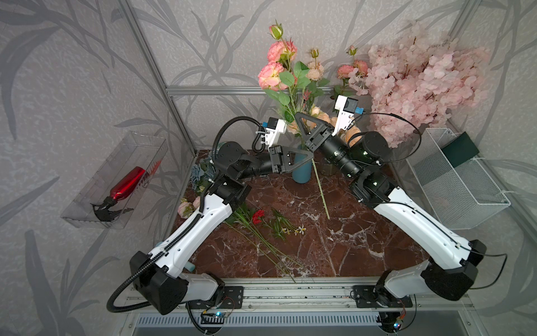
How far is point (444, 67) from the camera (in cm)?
56.1
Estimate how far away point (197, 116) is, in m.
1.089
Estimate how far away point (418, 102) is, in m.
0.775
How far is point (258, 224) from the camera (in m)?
0.935
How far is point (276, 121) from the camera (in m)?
0.526
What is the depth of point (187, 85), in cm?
95.3
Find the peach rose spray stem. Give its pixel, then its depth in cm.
(315, 71), 80.7 cm
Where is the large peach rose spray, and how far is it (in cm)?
(315, 111), 56.2 cm
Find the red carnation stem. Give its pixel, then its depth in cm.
(258, 215), 91.2 cm
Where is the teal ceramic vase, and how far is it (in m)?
(302, 174), 0.991 m
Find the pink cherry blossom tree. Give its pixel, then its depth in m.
(411, 81), 0.741 m
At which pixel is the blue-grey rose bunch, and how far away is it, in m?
(205, 170), 1.039 m
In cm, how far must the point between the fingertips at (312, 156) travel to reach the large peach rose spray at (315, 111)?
13.3
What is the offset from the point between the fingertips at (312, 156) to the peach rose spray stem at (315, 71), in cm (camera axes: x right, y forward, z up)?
5.2, 28.6, 35.2
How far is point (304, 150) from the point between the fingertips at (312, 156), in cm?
2.8
